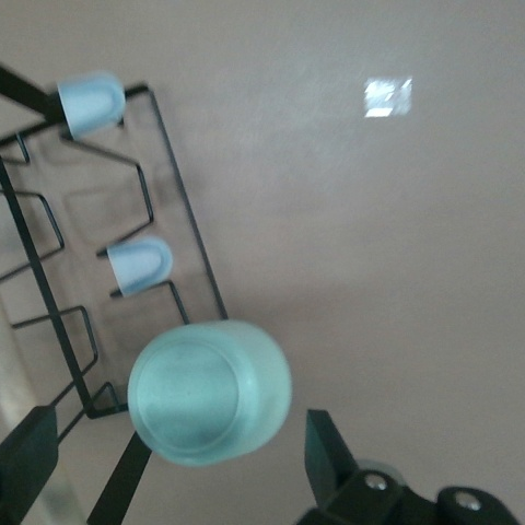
(1) Hey, how wide's the pale green plastic cup located at (211, 387)?
A. 12 cm
B. 3 cm
C. 6 cm
D. 2 cm
Solution: C
(2) What's the distance to the pale green plastic cup located at (211, 387) from the camera position?
A. 11 cm
B. 19 cm
Solution: B
